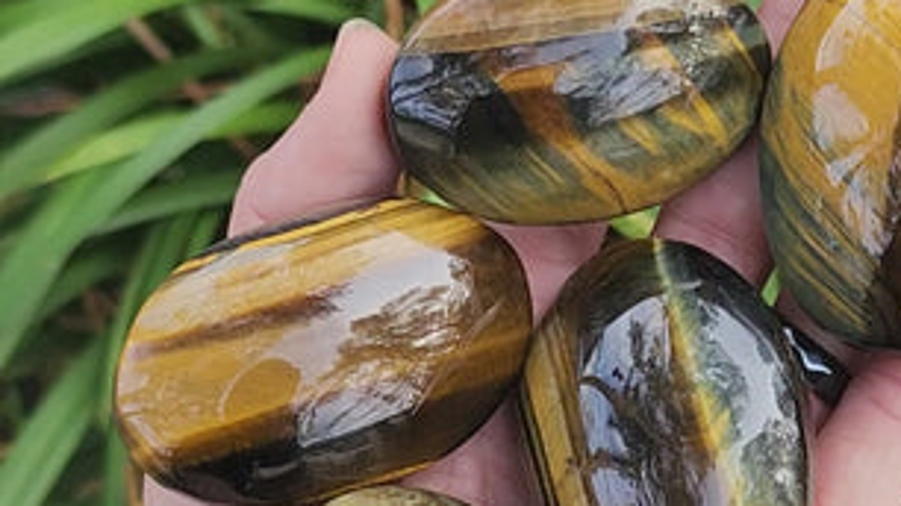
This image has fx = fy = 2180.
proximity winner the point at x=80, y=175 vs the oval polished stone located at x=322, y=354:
oval polished stone located at x=322, y=354
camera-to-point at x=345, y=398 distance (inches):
11.1
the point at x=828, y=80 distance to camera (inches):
11.3
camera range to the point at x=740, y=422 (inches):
11.1
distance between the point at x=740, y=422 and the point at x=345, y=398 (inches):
2.0
